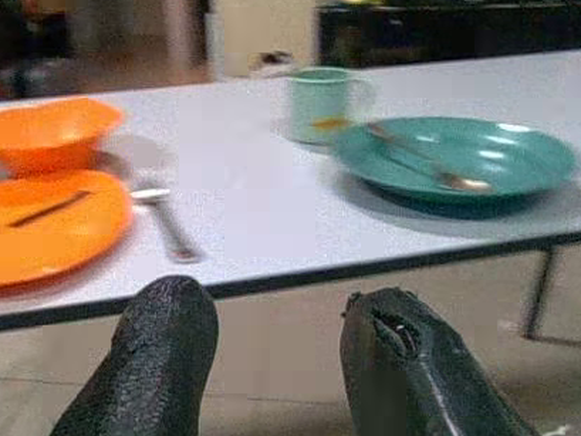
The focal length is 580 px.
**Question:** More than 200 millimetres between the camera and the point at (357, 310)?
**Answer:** No.

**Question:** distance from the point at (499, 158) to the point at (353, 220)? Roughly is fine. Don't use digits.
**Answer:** One hundred ninety-seven millimetres.

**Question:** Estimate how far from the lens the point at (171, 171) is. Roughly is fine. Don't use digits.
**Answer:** Six hundred three millimetres.

